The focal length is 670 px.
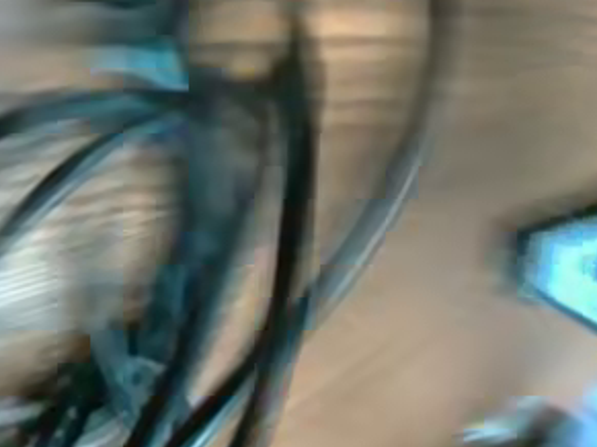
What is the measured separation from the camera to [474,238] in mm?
351

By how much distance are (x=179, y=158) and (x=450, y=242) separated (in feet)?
0.589

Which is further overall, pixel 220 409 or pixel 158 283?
pixel 220 409

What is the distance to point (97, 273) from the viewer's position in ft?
0.632

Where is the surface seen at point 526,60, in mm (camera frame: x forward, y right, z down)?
(306, 101, -73)

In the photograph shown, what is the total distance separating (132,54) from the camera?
17.0 cm

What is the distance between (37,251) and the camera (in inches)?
6.91

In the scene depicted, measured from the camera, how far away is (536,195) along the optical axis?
37.8 centimetres

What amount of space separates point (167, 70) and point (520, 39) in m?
0.179

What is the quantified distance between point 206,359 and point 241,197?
6.5 cm

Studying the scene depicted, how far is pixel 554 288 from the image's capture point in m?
0.166

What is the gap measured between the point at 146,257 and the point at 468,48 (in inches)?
6.12

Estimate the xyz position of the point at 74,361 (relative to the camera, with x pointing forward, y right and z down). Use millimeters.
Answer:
(201, -69, 43)

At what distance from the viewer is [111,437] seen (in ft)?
0.727

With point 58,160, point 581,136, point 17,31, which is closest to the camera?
point 17,31

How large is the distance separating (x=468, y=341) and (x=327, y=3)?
0.261 m

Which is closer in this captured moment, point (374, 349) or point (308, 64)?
point (308, 64)

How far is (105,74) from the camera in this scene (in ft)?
0.548

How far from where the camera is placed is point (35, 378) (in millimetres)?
194

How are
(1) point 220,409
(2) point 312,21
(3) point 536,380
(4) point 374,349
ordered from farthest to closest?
1. (3) point 536,380
2. (4) point 374,349
3. (1) point 220,409
4. (2) point 312,21

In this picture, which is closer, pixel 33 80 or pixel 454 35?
pixel 33 80

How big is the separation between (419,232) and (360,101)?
9.1 centimetres

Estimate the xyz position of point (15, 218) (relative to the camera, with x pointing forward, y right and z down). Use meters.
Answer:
(0.167, -0.073, -0.001)
